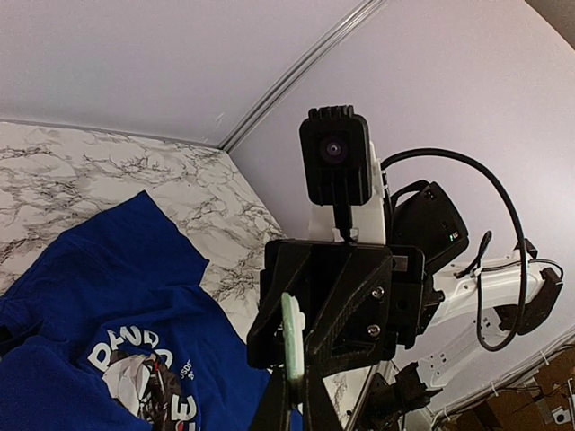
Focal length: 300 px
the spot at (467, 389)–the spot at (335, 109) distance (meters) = 0.845
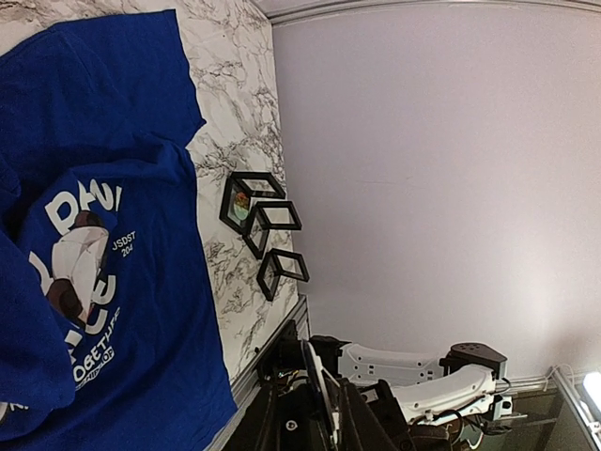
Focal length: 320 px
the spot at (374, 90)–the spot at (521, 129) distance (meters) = 0.364
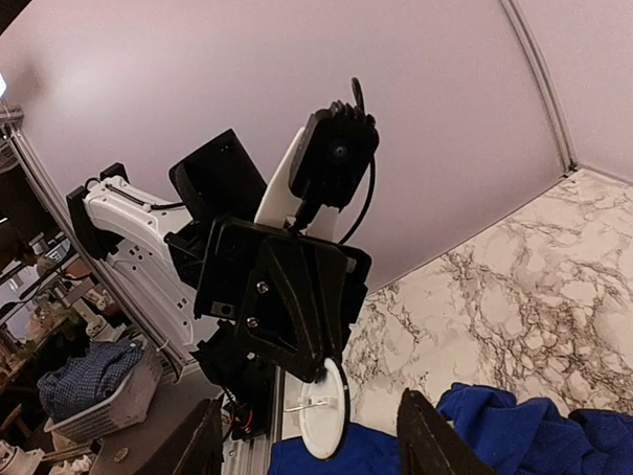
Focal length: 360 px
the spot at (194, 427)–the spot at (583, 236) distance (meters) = 0.591
